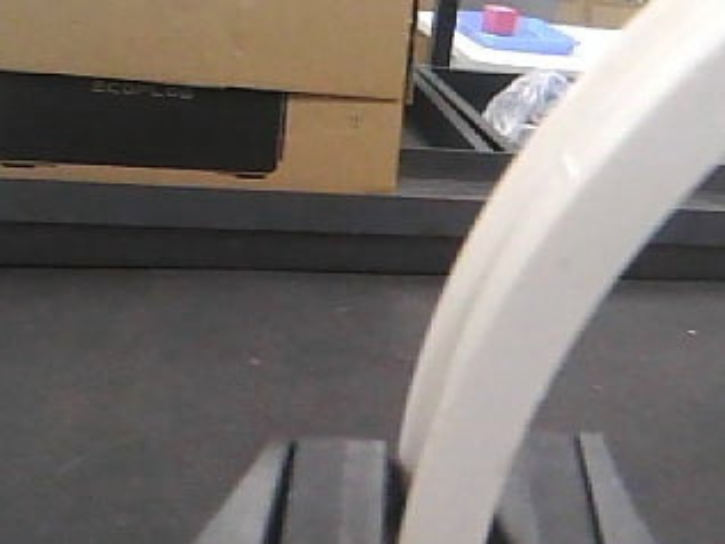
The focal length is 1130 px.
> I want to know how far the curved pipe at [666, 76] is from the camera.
I'd say 0.086 m.
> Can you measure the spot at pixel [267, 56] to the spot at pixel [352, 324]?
Around 0.236 m.
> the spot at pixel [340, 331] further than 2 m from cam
no
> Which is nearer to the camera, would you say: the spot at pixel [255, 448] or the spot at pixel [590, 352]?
The spot at pixel [255, 448] is in front.
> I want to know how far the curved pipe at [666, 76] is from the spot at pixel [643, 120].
Around 0.004 m, point to point.
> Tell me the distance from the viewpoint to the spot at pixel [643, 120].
Approximately 0.085 m.
